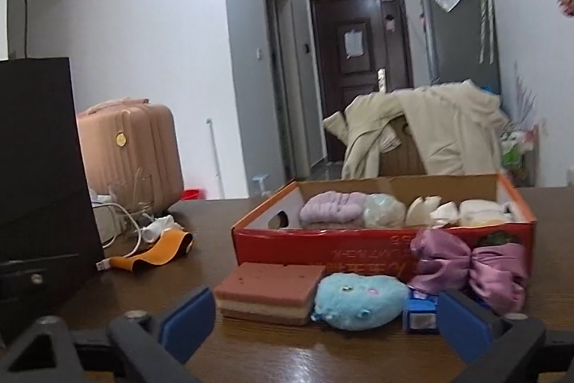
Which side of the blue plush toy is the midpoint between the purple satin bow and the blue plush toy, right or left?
Right
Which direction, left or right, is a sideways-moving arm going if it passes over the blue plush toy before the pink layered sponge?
Left
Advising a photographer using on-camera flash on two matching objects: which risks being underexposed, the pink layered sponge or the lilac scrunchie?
The lilac scrunchie
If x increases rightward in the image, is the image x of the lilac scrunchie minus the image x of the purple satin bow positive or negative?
Negative
